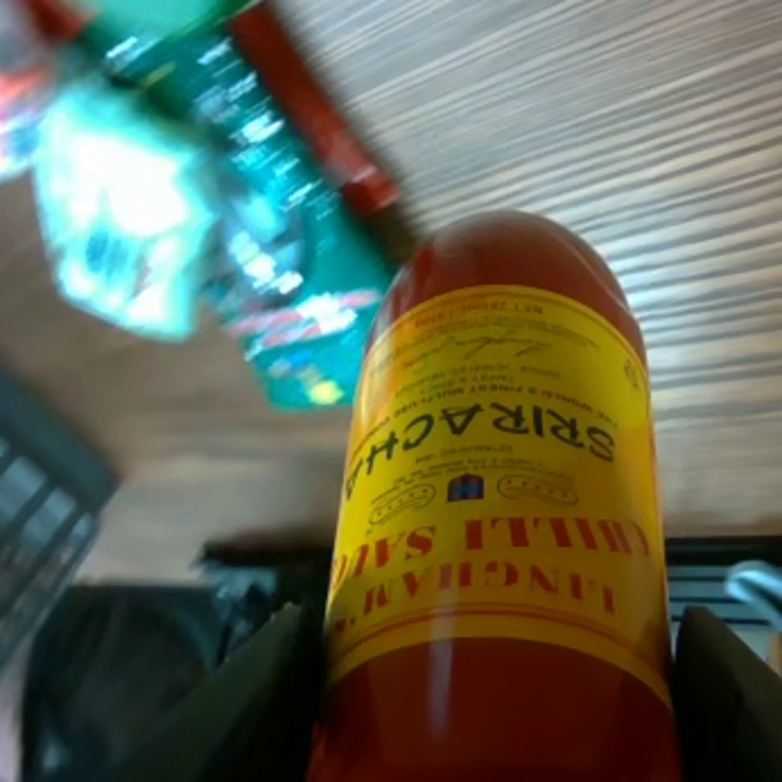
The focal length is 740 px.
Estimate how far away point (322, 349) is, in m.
0.356
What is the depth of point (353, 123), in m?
0.287
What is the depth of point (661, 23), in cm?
22.4
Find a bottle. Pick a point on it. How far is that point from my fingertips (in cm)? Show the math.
Where the fingertips would meet: pixel (497, 642), depth ≈ 9.5 cm
Bottle: pixel (498, 656), depth ≈ 7.5 cm
Ahead = object depth - fingertip depth = 7.5 - 9.5 = -2.0 cm
Right of the fingertips ≈ 0.0 cm
Down from the fingertips ≈ -0.6 cm
Distance = √(ahead² + right² + down²) = √((-2.0)² + 0.0² + (-0.6)²) = 2.1 cm
